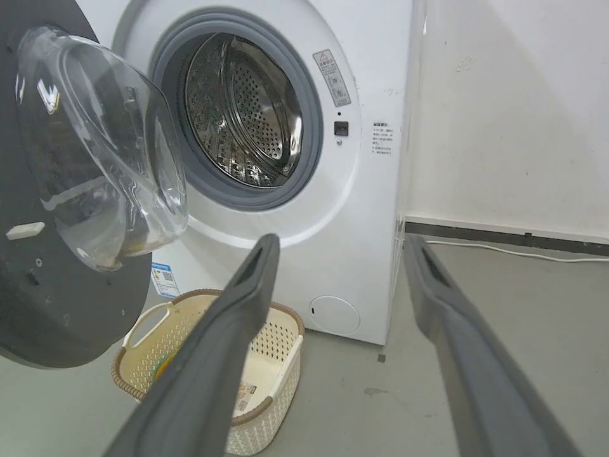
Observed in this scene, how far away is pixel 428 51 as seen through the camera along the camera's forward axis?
0.80 m

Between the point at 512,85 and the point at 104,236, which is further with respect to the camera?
the point at 512,85

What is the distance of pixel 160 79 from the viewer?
22.13 inches

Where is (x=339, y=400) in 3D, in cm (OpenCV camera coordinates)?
(6.8, 33.3, 60.0)

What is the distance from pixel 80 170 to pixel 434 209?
0.96 meters

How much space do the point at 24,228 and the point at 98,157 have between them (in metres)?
0.11

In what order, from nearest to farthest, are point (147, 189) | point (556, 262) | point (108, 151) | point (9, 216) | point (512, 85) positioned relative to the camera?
point (9, 216), point (108, 151), point (147, 189), point (512, 85), point (556, 262)

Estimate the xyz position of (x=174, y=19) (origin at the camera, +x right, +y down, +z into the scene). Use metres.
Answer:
(-0.209, -0.336, 0.507)

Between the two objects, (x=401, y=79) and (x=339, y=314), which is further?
(x=339, y=314)

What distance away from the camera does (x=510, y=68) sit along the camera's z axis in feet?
2.48

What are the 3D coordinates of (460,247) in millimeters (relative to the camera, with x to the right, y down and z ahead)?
(525, 62, 1004)

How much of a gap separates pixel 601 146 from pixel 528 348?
1.929 feet

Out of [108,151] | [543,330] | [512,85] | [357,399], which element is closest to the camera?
[108,151]

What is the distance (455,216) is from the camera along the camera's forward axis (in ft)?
3.29

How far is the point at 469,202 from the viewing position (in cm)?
96.5

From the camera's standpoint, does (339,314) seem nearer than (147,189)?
No

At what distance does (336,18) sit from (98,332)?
1.533 feet

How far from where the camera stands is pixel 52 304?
0.29m

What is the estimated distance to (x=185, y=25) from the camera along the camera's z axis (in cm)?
50.3

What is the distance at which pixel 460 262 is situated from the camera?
3.055ft

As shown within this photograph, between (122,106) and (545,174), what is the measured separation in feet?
3.38

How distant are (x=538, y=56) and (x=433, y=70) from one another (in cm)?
25.9

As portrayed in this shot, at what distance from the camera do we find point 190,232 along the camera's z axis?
27.26 inches
